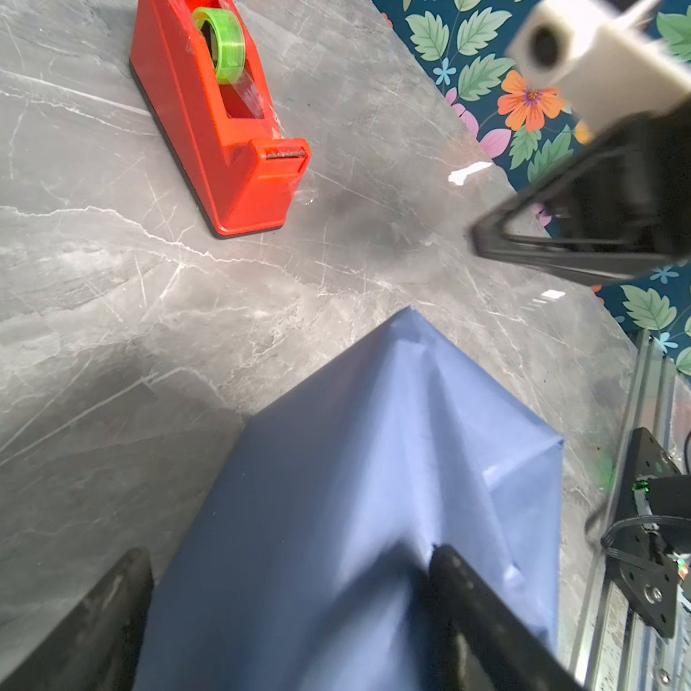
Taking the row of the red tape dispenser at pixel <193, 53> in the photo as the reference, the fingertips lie below it.
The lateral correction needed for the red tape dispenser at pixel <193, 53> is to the left.
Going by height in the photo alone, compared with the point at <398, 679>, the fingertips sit higher.
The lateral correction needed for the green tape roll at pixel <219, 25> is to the left.
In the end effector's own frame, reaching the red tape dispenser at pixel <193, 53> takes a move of 6 cm to the left, 13 cm up and 22 cm forward.
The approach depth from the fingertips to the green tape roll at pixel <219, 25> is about 24 cm.
